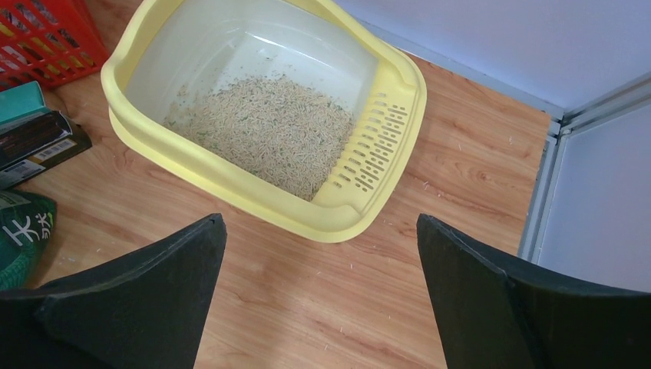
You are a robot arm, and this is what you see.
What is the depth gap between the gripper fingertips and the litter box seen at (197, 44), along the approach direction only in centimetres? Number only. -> 39.3
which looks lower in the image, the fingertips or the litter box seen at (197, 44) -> the fingertips
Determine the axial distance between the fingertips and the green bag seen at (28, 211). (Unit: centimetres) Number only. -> 15.1
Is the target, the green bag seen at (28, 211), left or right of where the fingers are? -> left
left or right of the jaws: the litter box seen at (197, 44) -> left
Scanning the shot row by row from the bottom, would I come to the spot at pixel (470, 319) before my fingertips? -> yes
